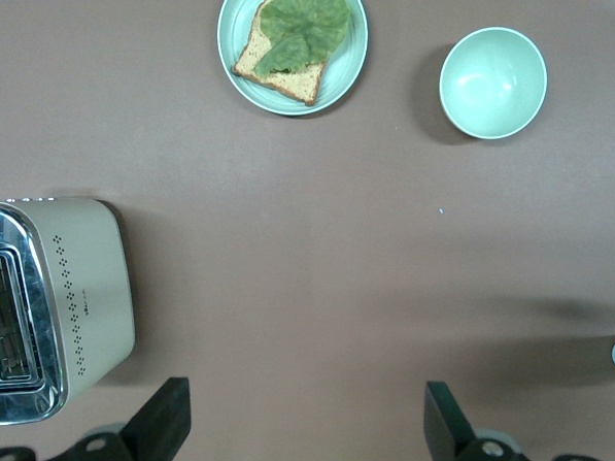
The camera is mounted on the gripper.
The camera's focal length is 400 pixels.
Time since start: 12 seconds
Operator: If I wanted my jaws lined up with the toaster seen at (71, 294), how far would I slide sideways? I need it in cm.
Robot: left by 29.4
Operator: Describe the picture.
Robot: A robot's gripper is above a greyish-brown surface holding a toaster, an empty mint-green bowl, and a plate with a slice of bread topped with a green leaf.
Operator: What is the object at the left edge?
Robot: It is a white and silver toaster.
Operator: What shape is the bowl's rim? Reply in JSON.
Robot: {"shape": "round"}
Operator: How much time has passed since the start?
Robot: 12 seconds have passed since the start.
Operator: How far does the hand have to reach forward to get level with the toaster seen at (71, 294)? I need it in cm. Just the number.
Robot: 29.6
